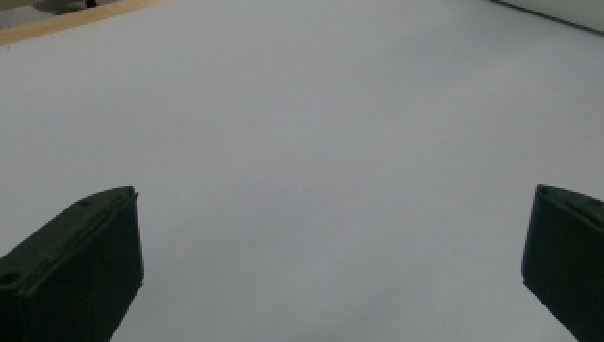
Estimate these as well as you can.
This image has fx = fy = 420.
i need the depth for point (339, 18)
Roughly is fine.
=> 36 cm
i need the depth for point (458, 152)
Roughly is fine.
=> 23 cm
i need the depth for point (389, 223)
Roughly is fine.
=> 19 cm
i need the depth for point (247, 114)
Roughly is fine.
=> 25 cm
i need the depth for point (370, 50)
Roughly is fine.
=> 32 cm
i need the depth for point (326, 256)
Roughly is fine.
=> 18 cm
